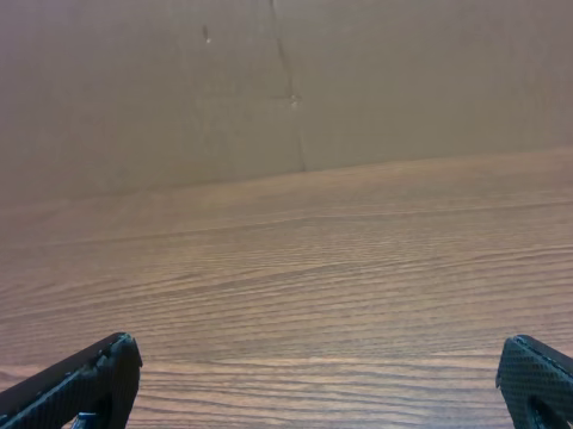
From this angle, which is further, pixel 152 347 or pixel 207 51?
pixel 207 51

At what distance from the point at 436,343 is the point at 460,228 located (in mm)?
168

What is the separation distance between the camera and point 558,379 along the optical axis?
0.069 m

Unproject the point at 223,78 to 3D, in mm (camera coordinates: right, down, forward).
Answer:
(-90, -200, 576)

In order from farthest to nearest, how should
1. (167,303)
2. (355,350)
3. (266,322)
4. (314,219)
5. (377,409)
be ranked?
(314,219)
(167,303)
(266,322)
(355,350)
(377,409)

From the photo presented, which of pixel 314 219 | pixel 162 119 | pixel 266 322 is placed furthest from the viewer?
pixel 162 119

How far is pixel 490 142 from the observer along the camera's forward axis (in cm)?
56.2

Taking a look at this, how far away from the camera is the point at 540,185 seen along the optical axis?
1.513 feet

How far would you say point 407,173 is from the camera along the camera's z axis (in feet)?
1.840

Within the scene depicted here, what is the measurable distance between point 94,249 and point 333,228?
32.8 cm

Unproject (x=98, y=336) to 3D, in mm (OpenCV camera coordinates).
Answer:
(-180, 118, 388)

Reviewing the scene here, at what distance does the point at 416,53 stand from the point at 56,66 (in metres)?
0.528

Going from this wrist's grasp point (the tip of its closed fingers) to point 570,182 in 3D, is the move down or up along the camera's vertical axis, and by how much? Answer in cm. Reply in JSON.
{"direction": "up", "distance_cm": 7.4}

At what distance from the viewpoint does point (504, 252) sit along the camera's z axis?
14.50 inches

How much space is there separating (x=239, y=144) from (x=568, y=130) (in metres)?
0.500

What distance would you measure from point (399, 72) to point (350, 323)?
0.372m

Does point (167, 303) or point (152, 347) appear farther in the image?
point (167, 303)

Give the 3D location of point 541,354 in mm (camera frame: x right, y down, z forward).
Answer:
(53, 29, 75)

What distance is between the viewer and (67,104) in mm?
637

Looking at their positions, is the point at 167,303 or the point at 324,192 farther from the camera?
the point at 324,192

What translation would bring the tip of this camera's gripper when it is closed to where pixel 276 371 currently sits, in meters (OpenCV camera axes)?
(-0.015, 0.090, 0.213)

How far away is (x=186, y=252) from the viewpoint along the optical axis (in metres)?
0.493

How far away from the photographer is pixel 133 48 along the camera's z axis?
573 mm

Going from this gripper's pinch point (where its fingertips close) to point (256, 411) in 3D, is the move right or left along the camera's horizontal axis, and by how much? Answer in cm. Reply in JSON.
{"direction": "left", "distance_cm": 2.9}

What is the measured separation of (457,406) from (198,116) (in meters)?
0.525

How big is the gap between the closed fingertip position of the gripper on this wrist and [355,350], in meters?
0.231

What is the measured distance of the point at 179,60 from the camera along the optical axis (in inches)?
22.51
